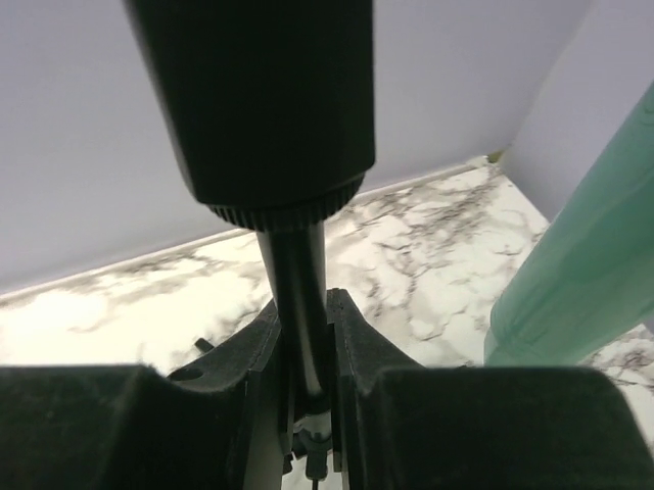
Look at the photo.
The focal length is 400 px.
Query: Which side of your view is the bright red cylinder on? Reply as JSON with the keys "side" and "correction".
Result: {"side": "right", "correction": "The cylinder is pale green, not bright red."}
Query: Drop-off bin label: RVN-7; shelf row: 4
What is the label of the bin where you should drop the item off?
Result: The drop-off bin label is RVN-7.
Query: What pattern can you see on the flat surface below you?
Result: It has a white marble pattern with grey veins.
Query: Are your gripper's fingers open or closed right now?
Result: My gripper's fingers are closed around a dark, slender shaft.
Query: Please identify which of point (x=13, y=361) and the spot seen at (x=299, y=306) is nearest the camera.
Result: The spot seen at (x=299, y=306).
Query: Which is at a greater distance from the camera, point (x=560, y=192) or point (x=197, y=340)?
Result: Point (x=560, y=192).
